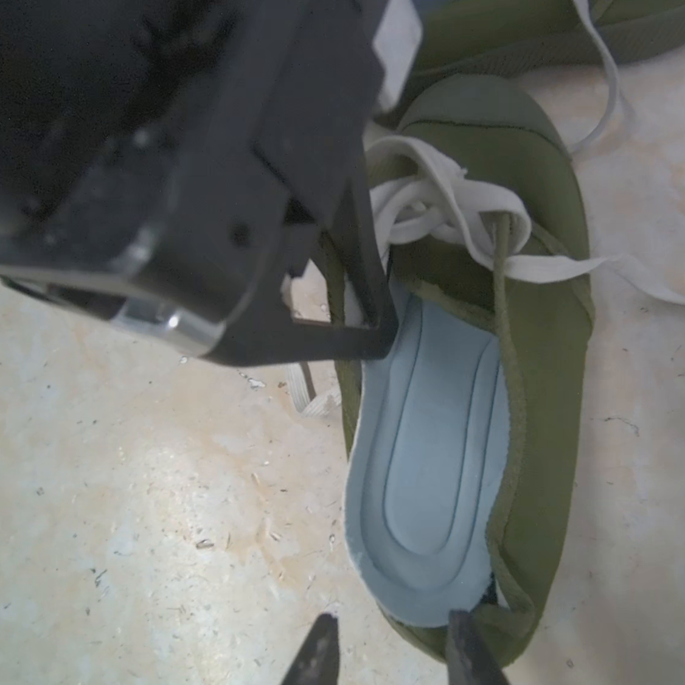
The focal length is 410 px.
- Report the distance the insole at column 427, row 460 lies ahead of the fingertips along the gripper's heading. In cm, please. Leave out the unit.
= 6.6
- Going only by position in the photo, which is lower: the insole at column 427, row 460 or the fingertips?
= the fingertips
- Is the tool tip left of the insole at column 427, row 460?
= yes
